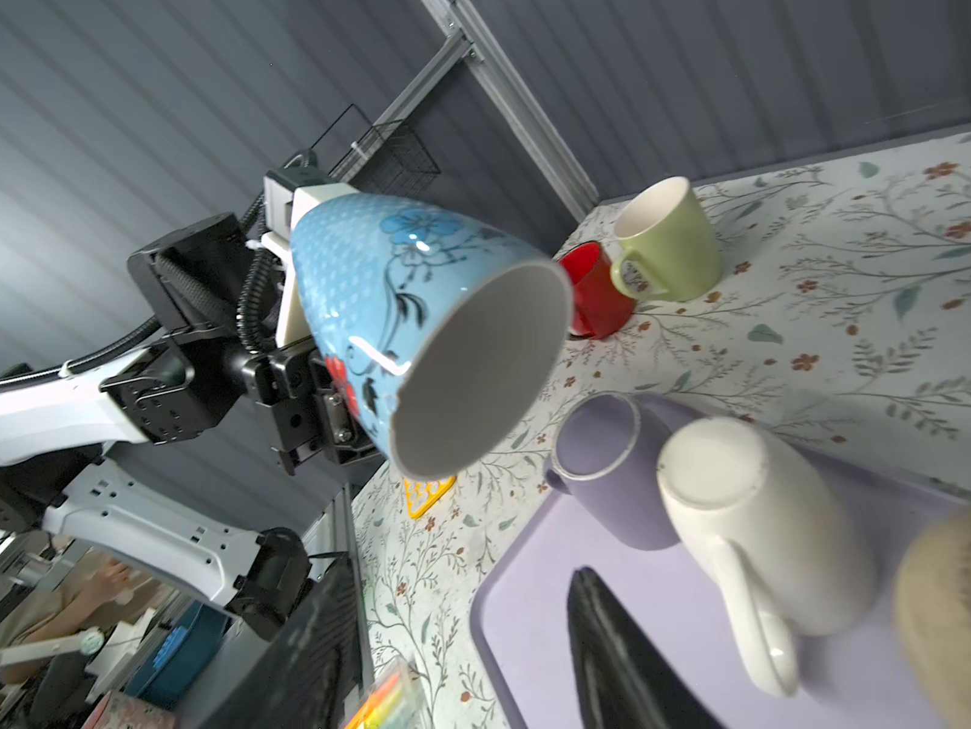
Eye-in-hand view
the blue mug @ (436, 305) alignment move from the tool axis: left 0.2 inches, up 2.0 inches
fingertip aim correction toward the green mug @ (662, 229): right 7.8 inches, up 0.5 inches
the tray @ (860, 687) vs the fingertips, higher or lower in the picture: lower
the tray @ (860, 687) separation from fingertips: 9.4 inches
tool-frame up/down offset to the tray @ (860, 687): down 5.3 inches
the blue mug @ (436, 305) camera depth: 4.1 inches
